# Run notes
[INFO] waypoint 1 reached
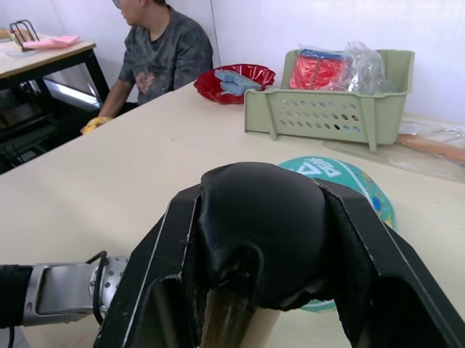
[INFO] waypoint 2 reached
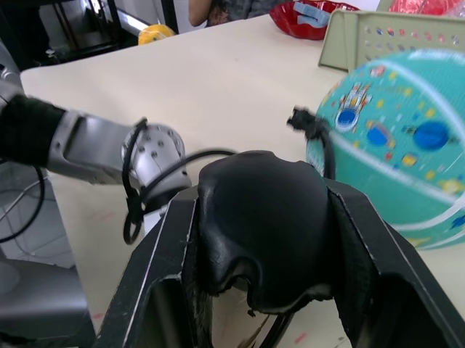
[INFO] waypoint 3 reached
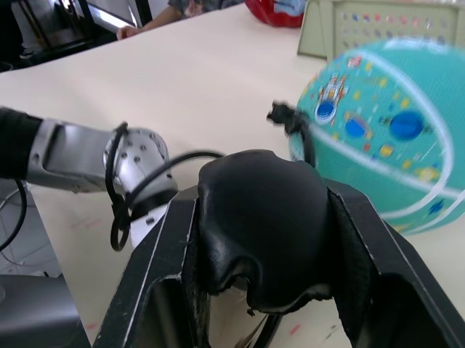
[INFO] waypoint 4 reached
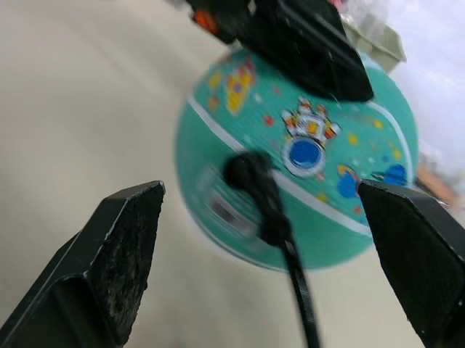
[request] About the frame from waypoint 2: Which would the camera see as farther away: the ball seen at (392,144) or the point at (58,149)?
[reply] point at (58,149)
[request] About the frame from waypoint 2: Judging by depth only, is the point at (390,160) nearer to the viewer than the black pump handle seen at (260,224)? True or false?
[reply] false
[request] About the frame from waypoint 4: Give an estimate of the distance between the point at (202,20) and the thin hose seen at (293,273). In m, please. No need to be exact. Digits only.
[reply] 0.13
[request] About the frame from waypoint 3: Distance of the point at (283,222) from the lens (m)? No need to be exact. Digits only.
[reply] 0.06
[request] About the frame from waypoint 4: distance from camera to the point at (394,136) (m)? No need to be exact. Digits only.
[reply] 0.15
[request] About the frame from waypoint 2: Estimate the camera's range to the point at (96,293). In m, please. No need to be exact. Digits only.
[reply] 0.26
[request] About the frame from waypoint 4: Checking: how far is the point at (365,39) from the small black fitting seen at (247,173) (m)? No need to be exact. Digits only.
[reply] 0.49
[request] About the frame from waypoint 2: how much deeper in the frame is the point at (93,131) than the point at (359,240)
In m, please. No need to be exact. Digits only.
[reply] 0.20
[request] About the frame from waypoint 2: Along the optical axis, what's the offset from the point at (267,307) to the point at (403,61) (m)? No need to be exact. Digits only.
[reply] 0.15
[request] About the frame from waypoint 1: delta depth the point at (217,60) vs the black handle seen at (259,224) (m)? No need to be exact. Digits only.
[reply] 1.00
